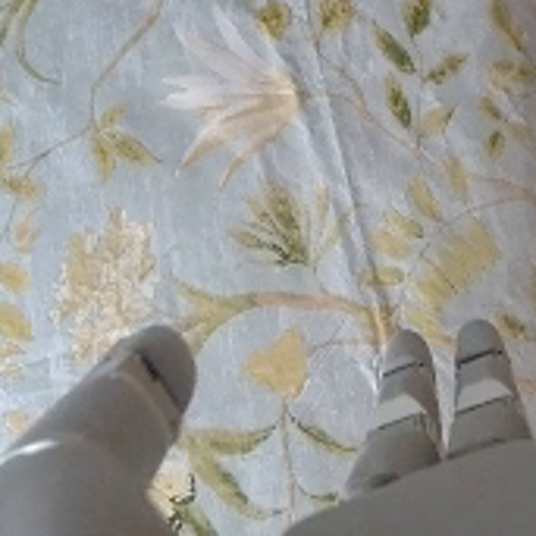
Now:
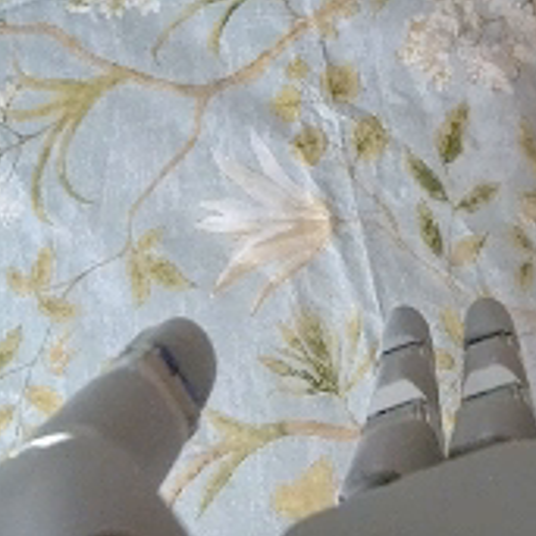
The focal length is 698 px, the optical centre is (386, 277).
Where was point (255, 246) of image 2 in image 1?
[222, 121]
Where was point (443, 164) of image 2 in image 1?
[411, 36]
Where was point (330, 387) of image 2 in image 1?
[299, 258]
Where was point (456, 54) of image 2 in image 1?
out of view
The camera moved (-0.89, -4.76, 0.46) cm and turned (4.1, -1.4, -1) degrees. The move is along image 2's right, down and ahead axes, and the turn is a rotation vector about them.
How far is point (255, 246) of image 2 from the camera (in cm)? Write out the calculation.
In image 1: (222, 121)
Lens distortion: small, but non-square pixels can throw off triangulation
Depth by eye: about 49.9 cm
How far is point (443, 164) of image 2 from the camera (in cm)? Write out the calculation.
In image 1: (411, 36)
Lens distortion: small, but non-square pixels can throw off triangulation
Depth by eye: about 51.1 cm
